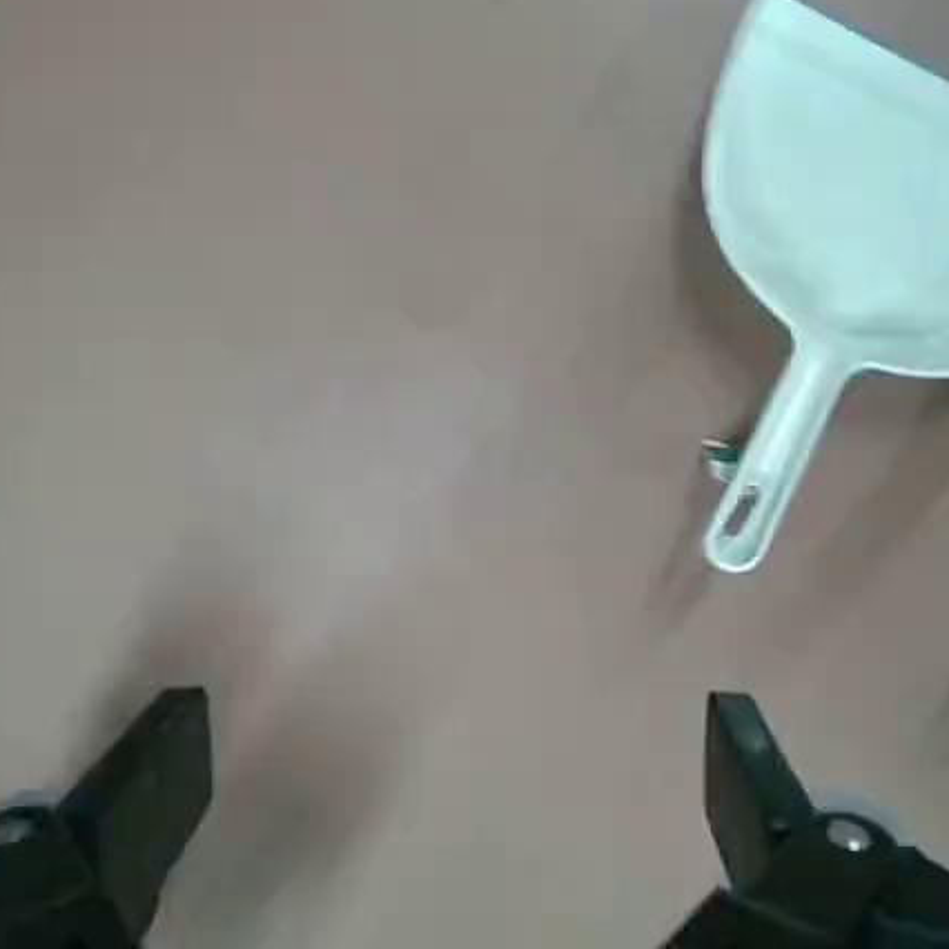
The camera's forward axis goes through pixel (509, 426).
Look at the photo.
How would the fingertips need to move, in mm along the camera axes x right, y down, z forward, to reach the dustpan? Give x, y, z.
241, -162, 334
Give the 3D coordinates of the handle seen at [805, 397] relative to the camera origin, in mm, with the axis convention x right, y down, z forward.
158, -16, 461
